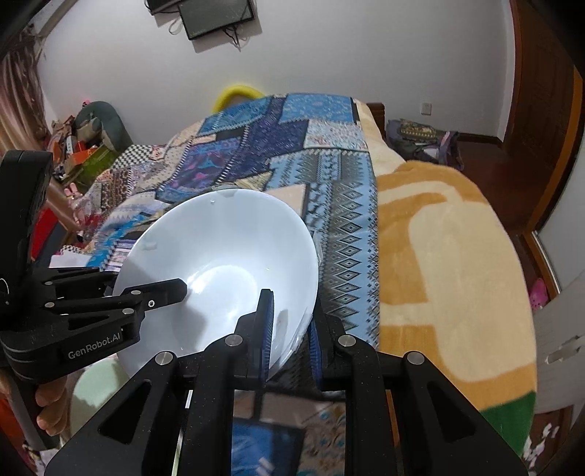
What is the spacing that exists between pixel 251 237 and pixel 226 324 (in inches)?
2.63

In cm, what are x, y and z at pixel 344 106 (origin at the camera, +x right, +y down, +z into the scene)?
(16.3, -38.2, 53.3)

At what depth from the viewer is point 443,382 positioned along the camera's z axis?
0.048 metres

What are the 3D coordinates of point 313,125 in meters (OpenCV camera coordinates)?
(0.064, -0.269, 0.461)

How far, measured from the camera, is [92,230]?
0.720 metres

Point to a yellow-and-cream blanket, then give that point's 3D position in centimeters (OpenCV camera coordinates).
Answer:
(445, 263), at (14.8, 1.8, 17.1)

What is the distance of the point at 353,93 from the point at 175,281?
149.4cm

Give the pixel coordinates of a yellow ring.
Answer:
(238,93)

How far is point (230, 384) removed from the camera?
6.1 cm

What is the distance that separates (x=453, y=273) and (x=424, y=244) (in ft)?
0.138

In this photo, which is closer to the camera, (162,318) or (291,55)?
(162,318)

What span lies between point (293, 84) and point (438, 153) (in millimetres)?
947

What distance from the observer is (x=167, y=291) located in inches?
5.70

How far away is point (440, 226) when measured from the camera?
0.618ft

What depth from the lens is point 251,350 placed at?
74 mm

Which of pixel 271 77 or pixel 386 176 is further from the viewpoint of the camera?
pixel 271 77

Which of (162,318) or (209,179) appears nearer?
(162,318)

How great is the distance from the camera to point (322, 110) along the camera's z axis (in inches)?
20.37

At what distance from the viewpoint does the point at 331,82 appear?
111.0cm
